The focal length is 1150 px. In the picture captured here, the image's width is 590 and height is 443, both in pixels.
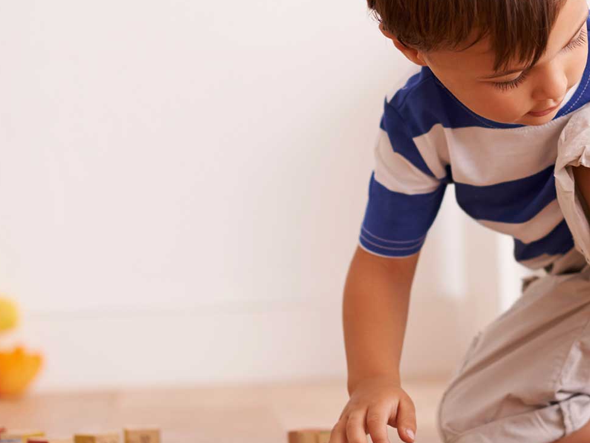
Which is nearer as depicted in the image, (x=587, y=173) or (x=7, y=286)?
(x=587, y=173)

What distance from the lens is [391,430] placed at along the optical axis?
4.35 ft

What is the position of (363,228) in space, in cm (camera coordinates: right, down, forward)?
(6, 1, 102)

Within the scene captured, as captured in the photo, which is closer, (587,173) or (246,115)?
(587,173)

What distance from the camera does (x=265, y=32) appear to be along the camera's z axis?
2055mm

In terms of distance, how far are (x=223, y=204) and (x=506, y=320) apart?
3.22ft

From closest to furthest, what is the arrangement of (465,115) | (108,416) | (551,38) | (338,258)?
(551,38) → (465,115) → (108,416) → (338,258)

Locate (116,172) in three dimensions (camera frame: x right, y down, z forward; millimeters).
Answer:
(-309, -87, 2052)

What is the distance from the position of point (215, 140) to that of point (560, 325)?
3.59 feet

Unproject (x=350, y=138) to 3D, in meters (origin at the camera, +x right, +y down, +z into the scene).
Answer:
(0.10, -0.15, 2.03)

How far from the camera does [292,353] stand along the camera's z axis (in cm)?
202

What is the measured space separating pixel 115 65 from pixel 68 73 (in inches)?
3.2

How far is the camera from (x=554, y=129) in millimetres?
929

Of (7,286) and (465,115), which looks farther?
(7,286)

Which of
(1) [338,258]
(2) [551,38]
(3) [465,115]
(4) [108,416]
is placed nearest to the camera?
(2) [551,38]

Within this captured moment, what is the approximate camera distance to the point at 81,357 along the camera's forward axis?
203 centimetres

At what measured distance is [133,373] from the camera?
2027 millimetres

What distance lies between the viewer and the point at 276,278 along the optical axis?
6.66 feet

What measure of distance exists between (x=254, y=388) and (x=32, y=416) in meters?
0.40

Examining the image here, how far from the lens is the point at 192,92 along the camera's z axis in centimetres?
205

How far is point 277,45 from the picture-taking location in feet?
6.73

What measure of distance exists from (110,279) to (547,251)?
1116mm
